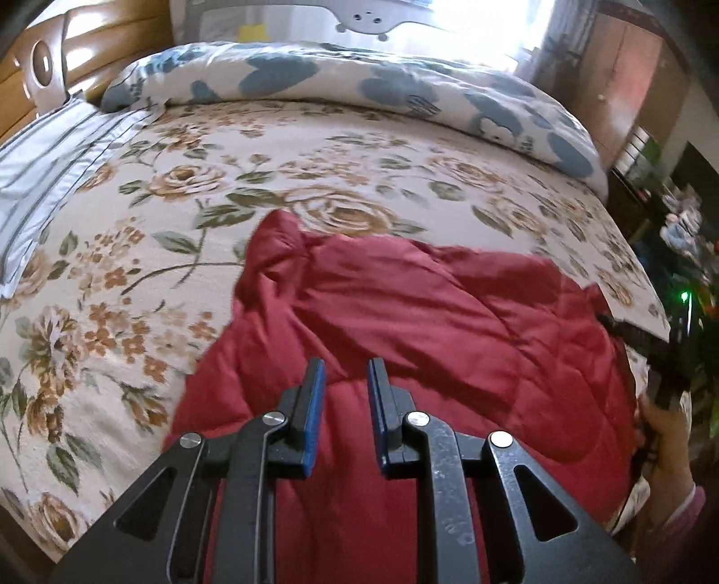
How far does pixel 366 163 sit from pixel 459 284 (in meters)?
0.351

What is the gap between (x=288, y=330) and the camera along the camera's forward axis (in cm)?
15.8

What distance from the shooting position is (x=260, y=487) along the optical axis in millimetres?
49

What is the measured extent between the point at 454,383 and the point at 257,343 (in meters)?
0.117

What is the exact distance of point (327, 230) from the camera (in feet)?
1.152

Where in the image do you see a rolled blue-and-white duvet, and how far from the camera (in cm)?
[360, 95], 60.8 cm

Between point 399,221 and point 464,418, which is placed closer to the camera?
point 464,418

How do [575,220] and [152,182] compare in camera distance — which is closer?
[152,182]

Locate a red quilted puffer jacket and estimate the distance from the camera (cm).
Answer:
(450,324), 17.2 cm

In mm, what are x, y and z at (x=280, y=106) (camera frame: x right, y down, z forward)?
(-174, -499, 601)

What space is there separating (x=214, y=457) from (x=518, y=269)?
0.248m

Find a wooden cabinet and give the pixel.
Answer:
(629, 81)

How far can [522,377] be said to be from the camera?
0.157m

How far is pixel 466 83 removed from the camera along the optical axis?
656mm

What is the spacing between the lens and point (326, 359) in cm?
15.4

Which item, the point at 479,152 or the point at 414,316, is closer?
the point at 414,316

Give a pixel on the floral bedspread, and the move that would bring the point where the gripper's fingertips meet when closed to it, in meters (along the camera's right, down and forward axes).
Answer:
[135, 216], offset (-0.319, -0.153, 0.188)

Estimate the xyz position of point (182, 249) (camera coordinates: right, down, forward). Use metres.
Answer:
(-0.204, -0.056, 0.301)

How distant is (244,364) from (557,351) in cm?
22.6

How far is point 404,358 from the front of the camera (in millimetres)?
156

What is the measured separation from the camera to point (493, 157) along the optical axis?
624mm

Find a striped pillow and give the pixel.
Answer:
[50,157]
